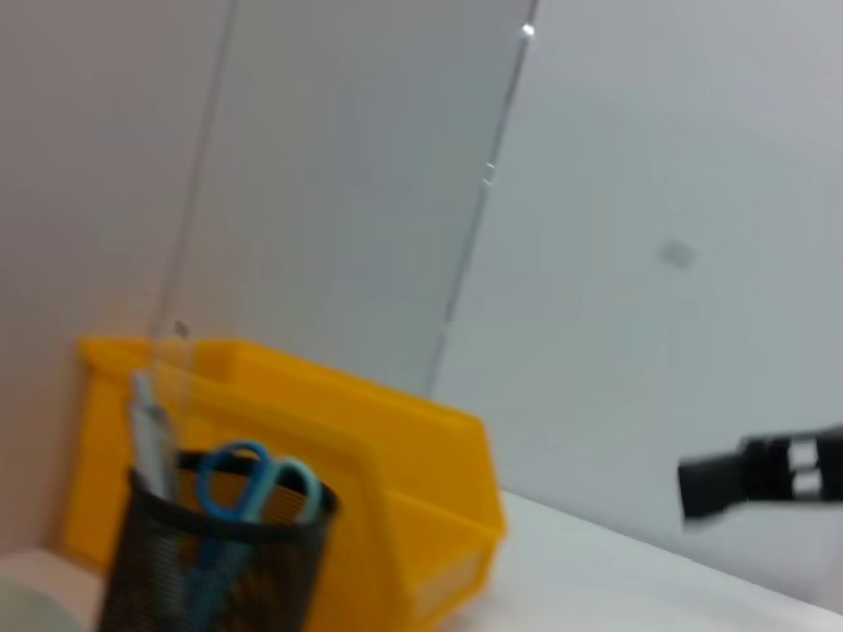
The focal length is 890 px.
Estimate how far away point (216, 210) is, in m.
0.542
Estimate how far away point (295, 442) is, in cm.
42.4
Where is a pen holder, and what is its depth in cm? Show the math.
Position in the image: (220, 599)
Edges: (114, 563), (307, 614)
Size in the image = sqrt((307 - 114)**2 + (614 - 563)**2) = 200 px
Actual size ~ 7.4 cm
Depth = focal length * actual size / size in the image = 890 * 7.4 / 200 = 32.9 cm
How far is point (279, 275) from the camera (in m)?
0.615
